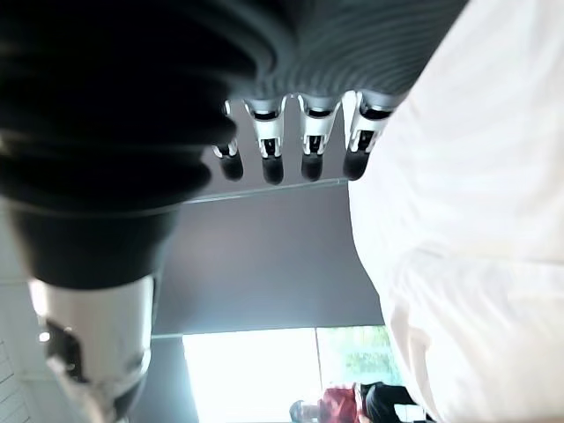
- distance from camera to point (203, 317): 2.23m
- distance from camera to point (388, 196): 0.66m
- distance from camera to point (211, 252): 2.10m
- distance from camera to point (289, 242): 2.00m
